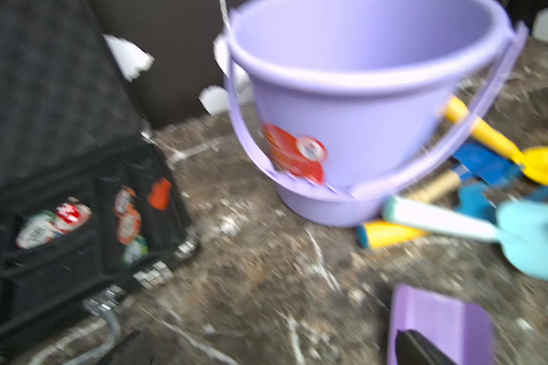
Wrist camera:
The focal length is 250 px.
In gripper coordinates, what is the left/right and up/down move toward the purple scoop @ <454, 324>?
14.3 cm right and 8.3 cm down
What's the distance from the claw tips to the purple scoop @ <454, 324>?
18.0 cm
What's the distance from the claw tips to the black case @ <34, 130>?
40.0 cm
